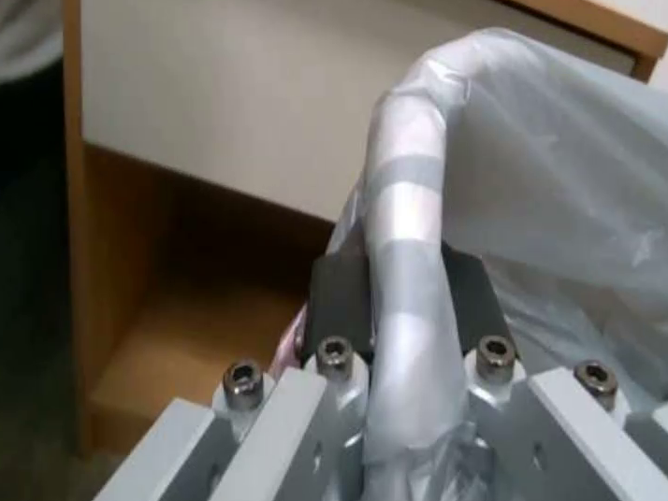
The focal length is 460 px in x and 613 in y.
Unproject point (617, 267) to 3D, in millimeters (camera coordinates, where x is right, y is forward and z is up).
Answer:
(94, 148, -4)

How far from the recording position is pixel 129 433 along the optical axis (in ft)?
1.55

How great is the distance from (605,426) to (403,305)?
0.142 ft

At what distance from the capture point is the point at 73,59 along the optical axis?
316 millimetres

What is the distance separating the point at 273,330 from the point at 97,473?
8.52 inches

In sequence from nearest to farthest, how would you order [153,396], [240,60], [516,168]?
1. [516,168]
2. [240,60]
3. [153,396]

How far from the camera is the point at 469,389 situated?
9.6 centimetres

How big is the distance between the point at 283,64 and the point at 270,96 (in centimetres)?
1.9

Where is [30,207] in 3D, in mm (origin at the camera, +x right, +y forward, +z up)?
(-347, 529, 37)

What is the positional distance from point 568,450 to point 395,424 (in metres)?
0.03

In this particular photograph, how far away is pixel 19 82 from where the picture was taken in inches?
13.85

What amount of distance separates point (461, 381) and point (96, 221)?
36.9 cm

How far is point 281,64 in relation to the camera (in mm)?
302

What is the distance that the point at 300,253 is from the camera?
688 millimetres

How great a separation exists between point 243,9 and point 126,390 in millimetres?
321

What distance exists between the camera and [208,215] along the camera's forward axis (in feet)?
2.24

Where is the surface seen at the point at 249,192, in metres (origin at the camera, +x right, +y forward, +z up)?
(-0.063, 0.344, 0.033)

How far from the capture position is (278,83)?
0.31 meters

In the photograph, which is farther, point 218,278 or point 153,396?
point 218,278

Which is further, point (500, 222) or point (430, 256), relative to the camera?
point (500, 222)

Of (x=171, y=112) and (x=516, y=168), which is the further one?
(x=171, y=112)

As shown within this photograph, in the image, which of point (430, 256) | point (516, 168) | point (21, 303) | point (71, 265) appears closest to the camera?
point (430, 256)

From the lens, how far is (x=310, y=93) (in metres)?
0.31
